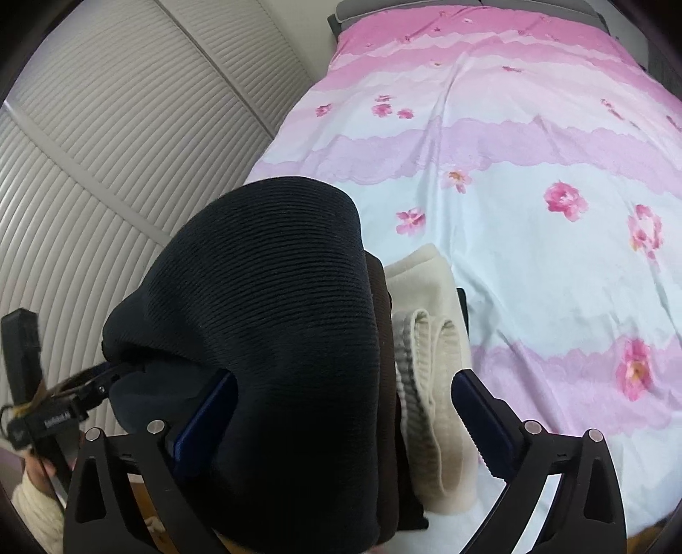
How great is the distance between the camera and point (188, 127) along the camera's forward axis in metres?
0.835

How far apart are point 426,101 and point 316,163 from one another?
0.900 ft

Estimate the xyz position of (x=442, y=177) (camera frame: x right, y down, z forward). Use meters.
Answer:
(0.148, -0.175, 0.353)

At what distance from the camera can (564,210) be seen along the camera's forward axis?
23.8cm

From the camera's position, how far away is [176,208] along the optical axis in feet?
2.823

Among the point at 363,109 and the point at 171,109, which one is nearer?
the point at 363,109

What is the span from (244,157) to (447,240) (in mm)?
1249

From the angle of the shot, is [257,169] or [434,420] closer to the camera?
[434,420]

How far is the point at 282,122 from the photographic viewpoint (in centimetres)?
135.6

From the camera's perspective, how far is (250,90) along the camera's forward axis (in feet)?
3.590

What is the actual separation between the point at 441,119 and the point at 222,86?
1.222 meters

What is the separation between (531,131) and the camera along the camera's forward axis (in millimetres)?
300

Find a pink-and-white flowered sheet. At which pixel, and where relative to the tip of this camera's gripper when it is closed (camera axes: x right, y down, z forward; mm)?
(533, 178), offset (268, -200, 148)

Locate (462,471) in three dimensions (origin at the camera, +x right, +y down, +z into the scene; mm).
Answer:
(94, 143, 160)

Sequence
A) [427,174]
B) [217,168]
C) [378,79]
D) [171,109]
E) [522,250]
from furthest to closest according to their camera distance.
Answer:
1. [217,168]
2. [171,109]
3. [378,79]
4. [427,174]
5. [522,250]

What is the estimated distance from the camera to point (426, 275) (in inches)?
9.13

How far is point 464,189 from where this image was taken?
13.13 inches

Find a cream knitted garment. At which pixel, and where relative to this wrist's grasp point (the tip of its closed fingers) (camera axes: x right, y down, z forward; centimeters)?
(430, 354), offset (6.7, 1.2, 6.9)

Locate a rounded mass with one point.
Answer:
(277,319)

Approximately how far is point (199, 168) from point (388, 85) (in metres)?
0.864
